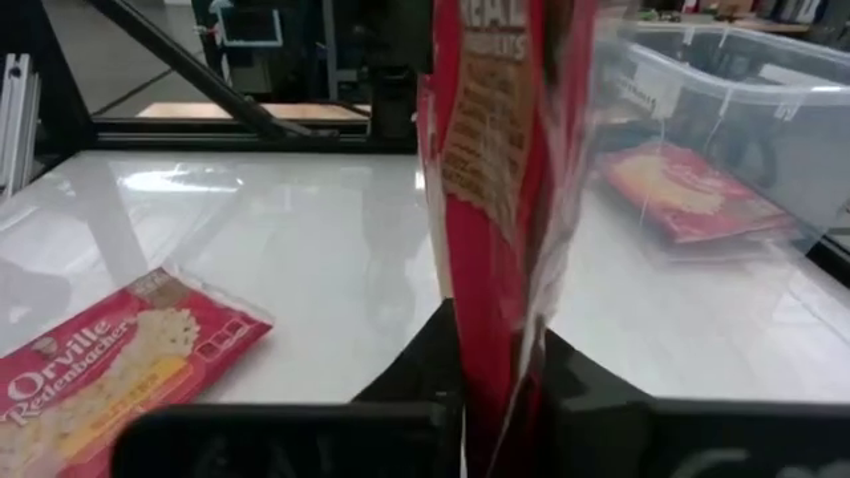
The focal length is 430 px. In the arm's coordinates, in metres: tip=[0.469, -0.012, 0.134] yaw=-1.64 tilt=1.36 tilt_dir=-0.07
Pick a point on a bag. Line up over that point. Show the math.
Bag: at (492, 174)
Going straight down, the gripper lands: below the picture
Gap right in the picture: about -0.001 m
Gap up in the picture: about -0.020 m (measured parallel to the ground, though from here the point appears above the landing spot)
Picture right, in the arm's axes = (cos(yaw), sin(yaw)) = (cos(-1.64), sin(-1.64)) = (-0.069, -0.998)
Picture up, in the arm's axes = (-sin(yaw), cos(yaw)) = (0.998, -0.069)
Move = gap right * picture right + gap up * picture up = -0.001 * (-0.069, -0.998) + (-0.020) * (0.998, -0.069) = (-0.020, 0.002) m
Target = tip + move = (0.469, -0.012) + (-0.020, 0.002) = (0.449, -0.010) m
Distance to move = sqrt((-0.020)^2 + 0.002^2) = 0.02010 m
Lined up already (within 0.02 m)? 0.02010 >= 0.02, so no
